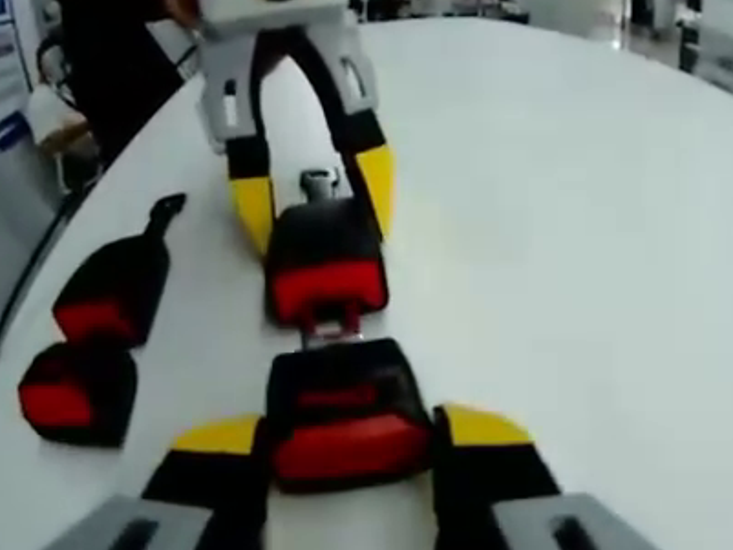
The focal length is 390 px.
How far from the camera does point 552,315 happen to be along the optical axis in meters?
0.167

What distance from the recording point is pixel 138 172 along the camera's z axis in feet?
1.106

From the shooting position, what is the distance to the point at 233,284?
199 mm

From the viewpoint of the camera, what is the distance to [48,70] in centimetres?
66.8

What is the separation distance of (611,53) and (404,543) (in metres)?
1.064

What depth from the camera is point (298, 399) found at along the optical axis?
0.111 meters

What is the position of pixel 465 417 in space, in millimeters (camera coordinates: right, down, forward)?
(28, 41, 103)

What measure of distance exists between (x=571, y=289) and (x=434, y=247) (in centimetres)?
7.8

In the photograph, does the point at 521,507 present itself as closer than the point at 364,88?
Yes

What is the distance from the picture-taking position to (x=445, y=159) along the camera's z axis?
0.292 meters

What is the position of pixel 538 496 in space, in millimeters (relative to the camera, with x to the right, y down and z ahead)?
(37, 47, 67)

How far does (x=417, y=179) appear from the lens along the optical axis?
269 mm

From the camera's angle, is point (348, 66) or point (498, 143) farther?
point (498, 143)

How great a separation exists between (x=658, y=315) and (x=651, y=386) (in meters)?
0.046

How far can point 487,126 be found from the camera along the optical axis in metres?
0.341

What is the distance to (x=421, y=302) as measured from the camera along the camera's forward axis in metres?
0.181

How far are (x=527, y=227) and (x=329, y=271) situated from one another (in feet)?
0.425

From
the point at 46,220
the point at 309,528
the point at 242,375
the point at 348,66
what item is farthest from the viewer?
the point at 46,220

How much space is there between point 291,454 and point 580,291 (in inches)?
6.10

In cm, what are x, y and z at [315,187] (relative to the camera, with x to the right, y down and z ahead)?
(-3.4, -5.8, 25.1)

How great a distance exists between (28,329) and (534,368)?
28.4 centimetres

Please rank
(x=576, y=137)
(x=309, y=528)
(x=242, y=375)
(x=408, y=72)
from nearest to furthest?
1. (x=309, y=528)
2. (x=242, y=375)
3. (x=576, y=137)
4. (x=408, y=72)

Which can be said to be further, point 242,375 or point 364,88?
point 364,88
